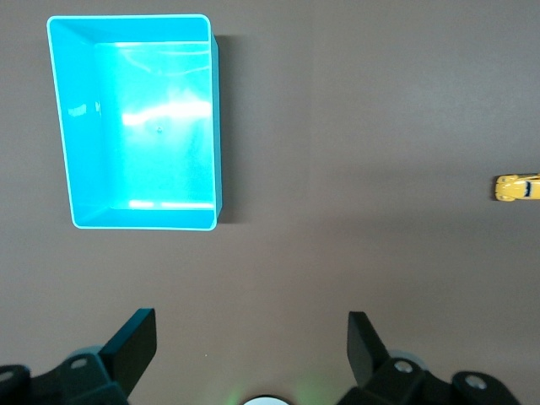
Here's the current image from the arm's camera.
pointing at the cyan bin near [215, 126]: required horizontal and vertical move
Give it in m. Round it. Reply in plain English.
0.08 m left and 0.16 m up in the end effector's frame.

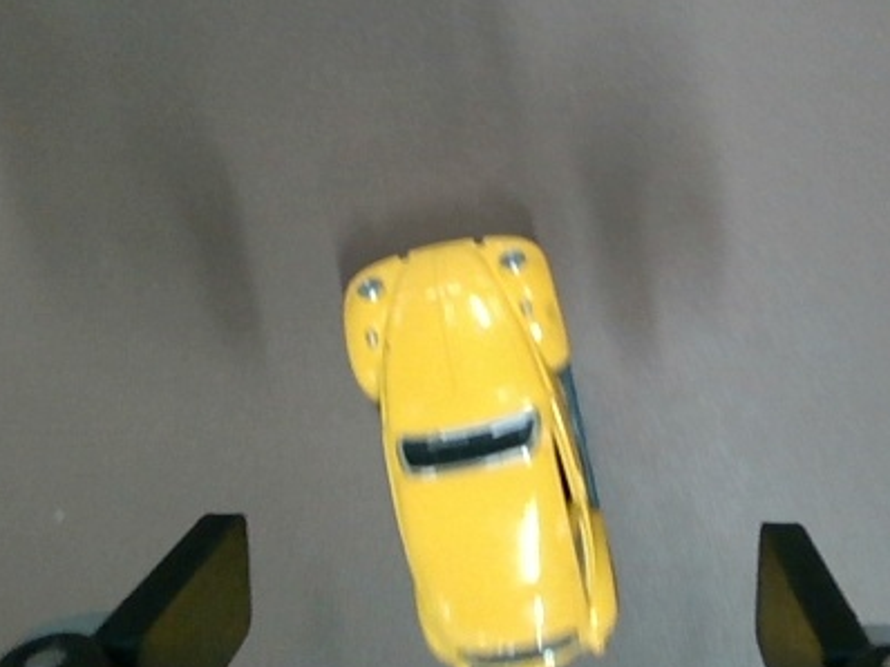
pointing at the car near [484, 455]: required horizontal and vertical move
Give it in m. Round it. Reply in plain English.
0.00 m left and 0.02 m up in the end effector's frame.

